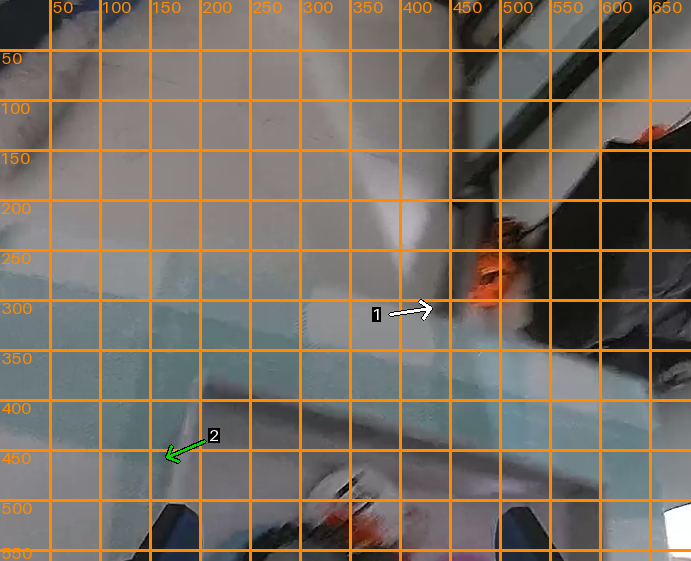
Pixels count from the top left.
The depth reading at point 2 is 181 mm.
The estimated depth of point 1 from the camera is 909 mm.
